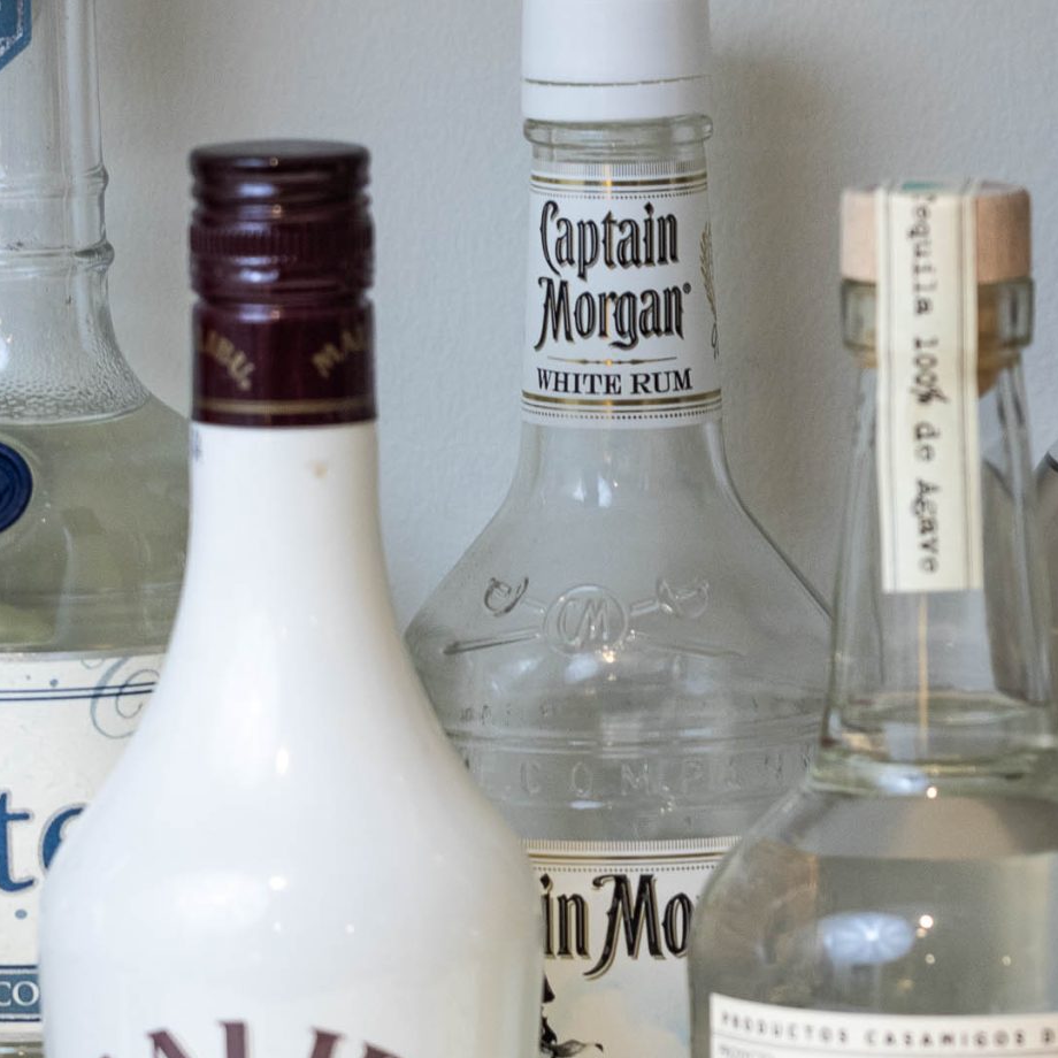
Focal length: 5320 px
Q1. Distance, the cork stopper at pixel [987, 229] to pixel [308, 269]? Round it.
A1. Around 4 inches.

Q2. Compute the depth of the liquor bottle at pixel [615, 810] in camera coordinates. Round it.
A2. Around 39 inches.

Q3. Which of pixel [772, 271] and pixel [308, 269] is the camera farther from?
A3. Pixel [772, 271].

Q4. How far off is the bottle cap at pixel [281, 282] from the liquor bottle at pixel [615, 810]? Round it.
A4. Around 6 inches.

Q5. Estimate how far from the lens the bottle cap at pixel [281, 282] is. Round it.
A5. Around 35 inches.

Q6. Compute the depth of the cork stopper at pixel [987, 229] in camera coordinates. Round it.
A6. Around 35 inches.

